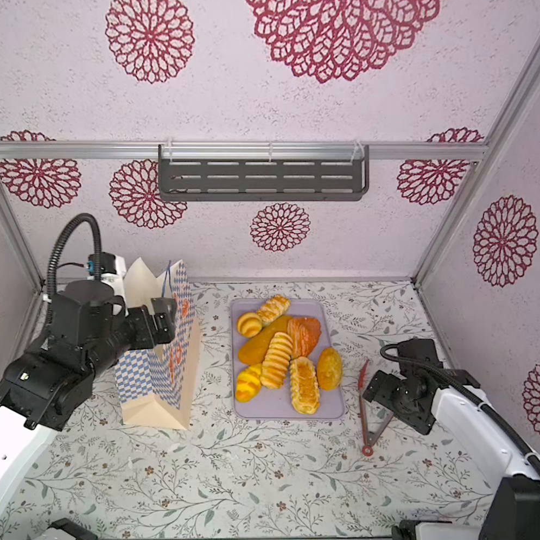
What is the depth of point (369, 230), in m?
1.152
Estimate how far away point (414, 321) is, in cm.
114.1
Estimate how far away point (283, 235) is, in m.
1.175
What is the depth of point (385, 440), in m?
0.918
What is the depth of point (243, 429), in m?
0.936
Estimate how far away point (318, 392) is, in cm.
95.7
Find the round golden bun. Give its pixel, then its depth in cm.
(330, 364), 98.7 cm
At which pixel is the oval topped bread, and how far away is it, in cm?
(305, 391), 95.0 cm
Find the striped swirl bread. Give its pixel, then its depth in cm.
(273, 372), 96.3 cm
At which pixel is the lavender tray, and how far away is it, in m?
(269, 402), 0.967 m
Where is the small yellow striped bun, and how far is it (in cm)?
(249, 381), 97.4 cm
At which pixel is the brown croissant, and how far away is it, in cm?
(305, 332), 102.8 cm
